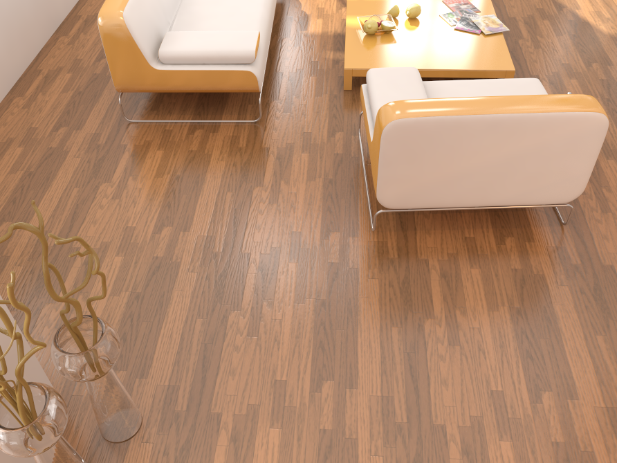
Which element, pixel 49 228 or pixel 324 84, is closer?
pixel 49 228

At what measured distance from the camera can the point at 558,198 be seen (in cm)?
271

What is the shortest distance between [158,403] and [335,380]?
2.16 feet

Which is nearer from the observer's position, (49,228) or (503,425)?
(503,425)

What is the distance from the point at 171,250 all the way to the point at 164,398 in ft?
2.53

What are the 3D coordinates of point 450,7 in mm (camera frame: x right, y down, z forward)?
(969, -1524, 4186)

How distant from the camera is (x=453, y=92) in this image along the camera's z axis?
3066 mm

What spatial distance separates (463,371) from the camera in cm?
234

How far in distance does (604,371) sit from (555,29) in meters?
2.79

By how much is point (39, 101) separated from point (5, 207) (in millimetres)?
984

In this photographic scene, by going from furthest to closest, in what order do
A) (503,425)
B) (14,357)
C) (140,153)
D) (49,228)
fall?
(140,153), (49,228), (503,425), (14,357)

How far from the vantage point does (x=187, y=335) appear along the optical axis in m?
2.48

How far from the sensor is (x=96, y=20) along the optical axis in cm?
453

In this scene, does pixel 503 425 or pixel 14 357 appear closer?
pixel 14 357

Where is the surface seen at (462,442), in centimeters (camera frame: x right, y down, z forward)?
(53, 73, 214)

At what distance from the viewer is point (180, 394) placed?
228 cm

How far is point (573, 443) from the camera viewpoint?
83.7 inches

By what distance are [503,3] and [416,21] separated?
3.11 ft

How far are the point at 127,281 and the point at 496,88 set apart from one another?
2.01m

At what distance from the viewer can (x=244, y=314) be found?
8.36 feet

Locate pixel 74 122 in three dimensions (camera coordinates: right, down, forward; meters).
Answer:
(-1.38, -0.64, 3.58)

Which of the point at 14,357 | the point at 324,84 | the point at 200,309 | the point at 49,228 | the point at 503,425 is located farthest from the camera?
the point at 324,84

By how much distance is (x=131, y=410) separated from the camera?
2.11 meters
